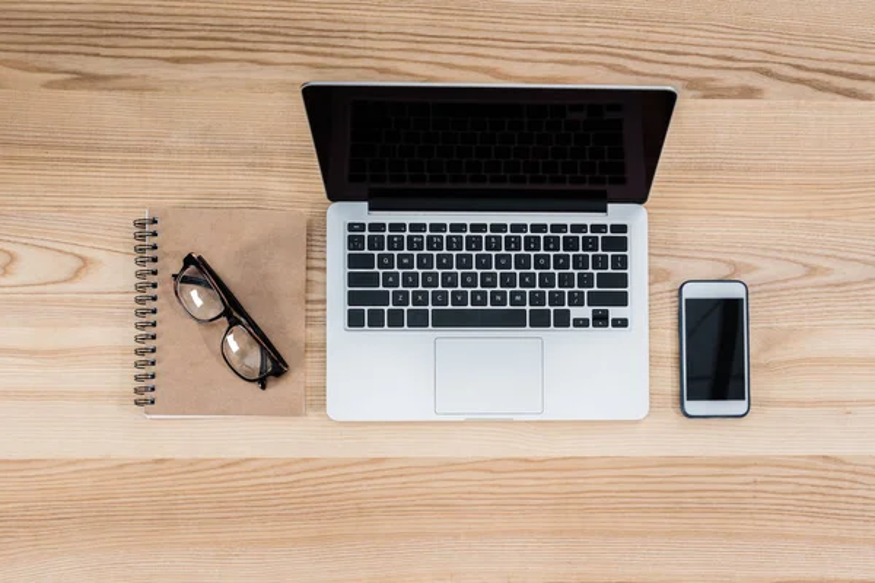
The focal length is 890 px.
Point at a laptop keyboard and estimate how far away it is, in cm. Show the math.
Location: (486, 274)
Opposite edges: (346, 274), (626, 277)
Size in pixels = √((626 − 346)² + (277 − 274)²) = 280 px
Physical size ≈ 27.6 cm
Distance from the camera = focal length × physical size / size in pixels = 890 × 27.6 / 280 = 87.7 cm
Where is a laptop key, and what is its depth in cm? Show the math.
Location: (479, 318)
Opposite edges: (432, 318), (524, 318)
Size in pixels = 524 − 432 = 92 px
Physical size ≈ 9.0 cm
Distance from the camera = focal length × physical size / size in pixels = 890 × 9.0 / 92 = 87.1 cm
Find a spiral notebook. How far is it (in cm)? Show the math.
Location: (199, 346)
Opposite edges: (201, 416), (234, 210)
Size in pixels = √((234 − 201)² + (416 − 210)²) = 209 px
Physical size ≈ 20.6 cm
Distance from the camera = focal length × physical size / size in pixels = 890 × 20.6 / 209 = 87.7 cm
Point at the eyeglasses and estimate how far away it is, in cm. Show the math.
Location: (239, 322)
Opposite edges: (183, 260), (270, 375)
Size in pixels = √((270 − 183)² + (375 − 260)²) = 144 px
Physical size ≈ 14.1 cm
Distance from the camera = focal length × physical size / size in pixels = 890 × 14.1 / 144 = 87.1 cm
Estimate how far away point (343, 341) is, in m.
0.869
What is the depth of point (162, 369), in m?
0.875
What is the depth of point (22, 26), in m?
0.882
